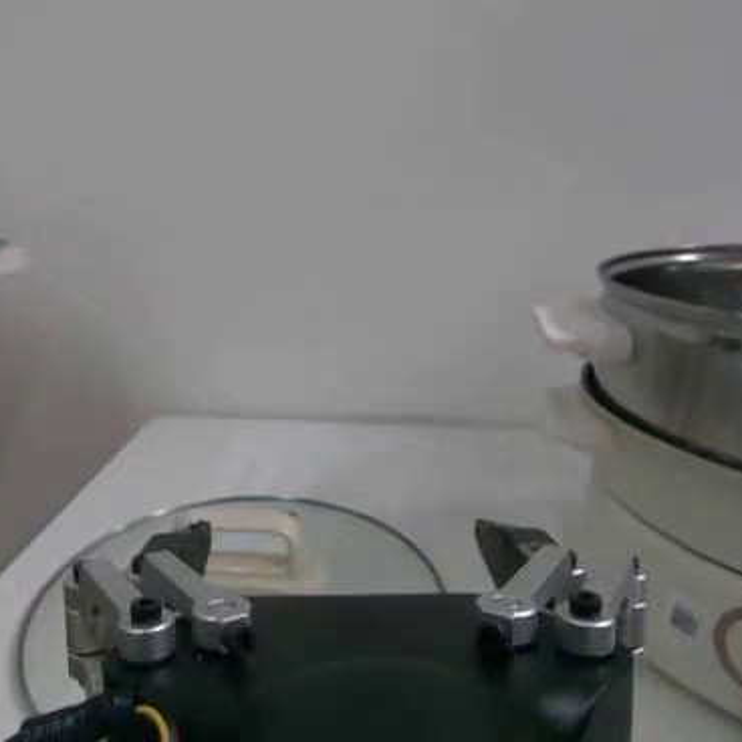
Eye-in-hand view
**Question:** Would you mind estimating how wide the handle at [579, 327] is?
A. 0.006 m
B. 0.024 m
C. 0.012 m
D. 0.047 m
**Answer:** D

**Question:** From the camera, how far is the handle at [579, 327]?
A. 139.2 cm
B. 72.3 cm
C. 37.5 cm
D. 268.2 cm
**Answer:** C

